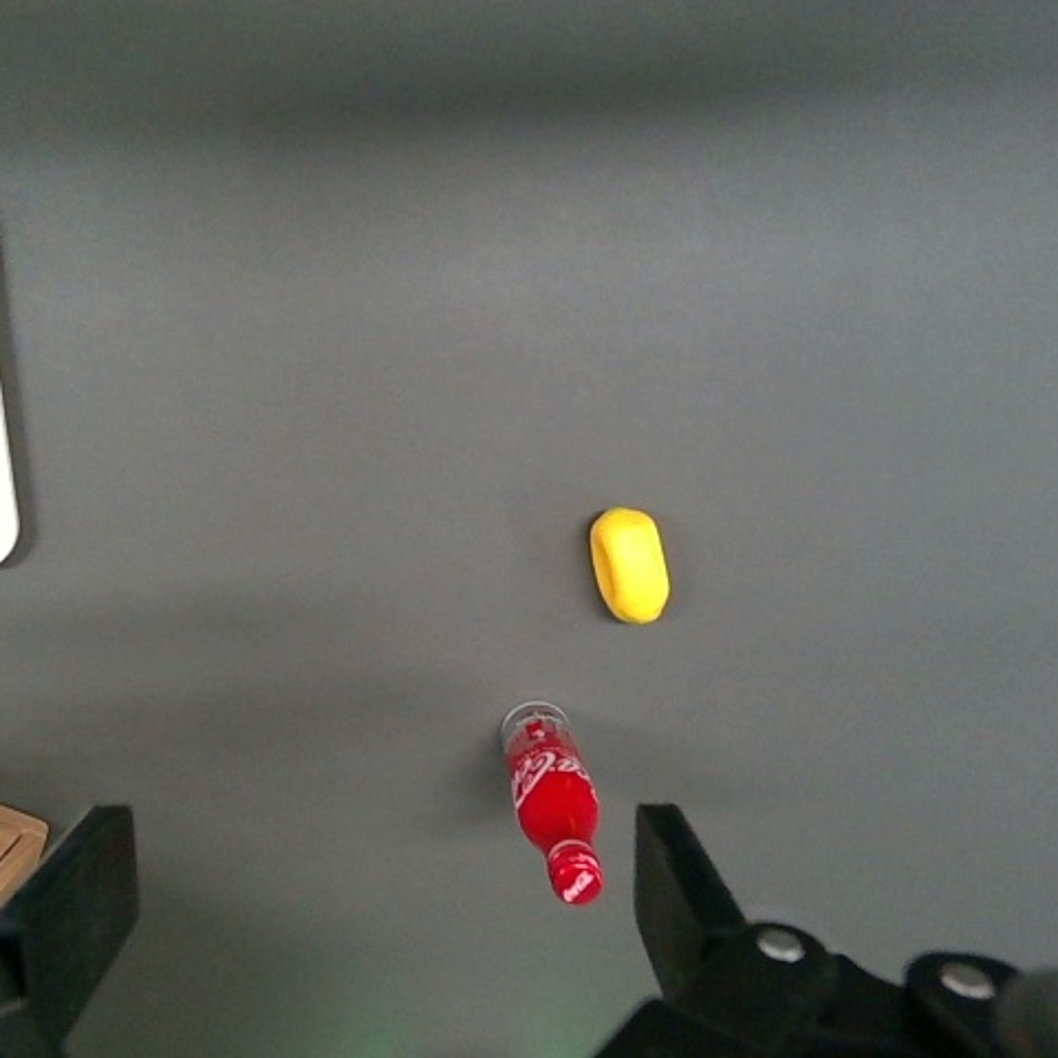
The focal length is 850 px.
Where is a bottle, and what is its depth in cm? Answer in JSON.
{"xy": [554, 792], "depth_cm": 51.1}
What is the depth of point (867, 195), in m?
0.565
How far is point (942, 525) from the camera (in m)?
0.613
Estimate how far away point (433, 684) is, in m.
0.628
